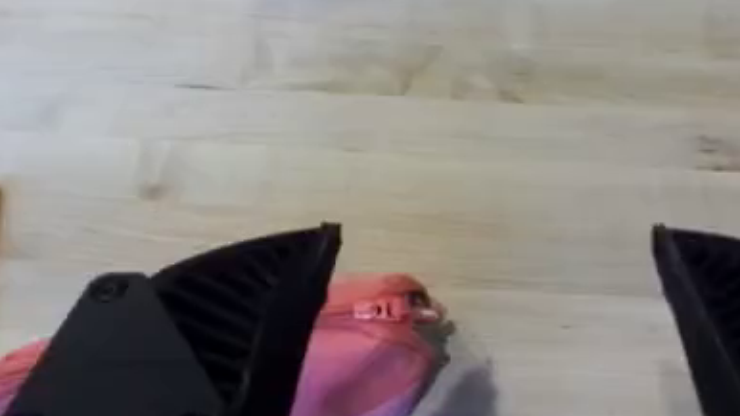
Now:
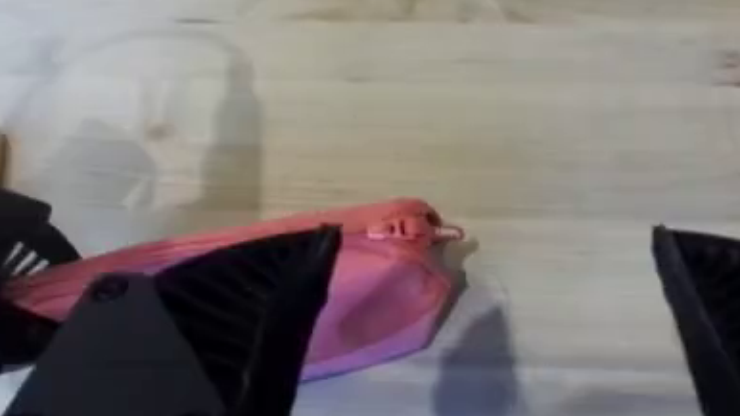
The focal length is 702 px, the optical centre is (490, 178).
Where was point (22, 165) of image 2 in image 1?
[15, 219]
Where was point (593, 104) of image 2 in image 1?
[579, 182]
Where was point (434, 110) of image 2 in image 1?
[426, 181]
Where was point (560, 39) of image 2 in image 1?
[549, 119]
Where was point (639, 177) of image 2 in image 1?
[622, 253]
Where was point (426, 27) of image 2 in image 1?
[422, 103]
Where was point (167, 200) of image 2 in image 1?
[158, 259]
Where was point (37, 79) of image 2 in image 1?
[37, 136]
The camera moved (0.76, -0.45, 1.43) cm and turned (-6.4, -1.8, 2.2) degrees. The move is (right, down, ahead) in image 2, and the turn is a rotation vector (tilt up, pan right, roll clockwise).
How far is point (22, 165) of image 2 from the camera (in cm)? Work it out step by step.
In image 1: (15, 219)
Lens distortion: small
Without the rotation = (15, 219) rotated by (6.4, 1.8, -2.2) degrees = (48, 158)
Parallax in x = 48 - 22 = 26 px
Pixels from centre = 48 - 490 = -442 px
Depth = (focal length * move right - pixels from centre * move ahead) / parallax = (702 * 0.76 - (-442) * 1.43) / 26 = (533.52 - (-632.06)) / 26 = 1165.58 / 26 = 44.8 cm
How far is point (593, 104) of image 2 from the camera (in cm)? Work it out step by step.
In image 1: (579, 182)
Lens distortion: small
Without the rotation = (579, 182) rotated by (6.4, 1.8, -2.2) degrees = (601, 99)
Parallax in x = 601 - 593 = 8 px, too small to triangulate
Depth ~ 45.2 cm
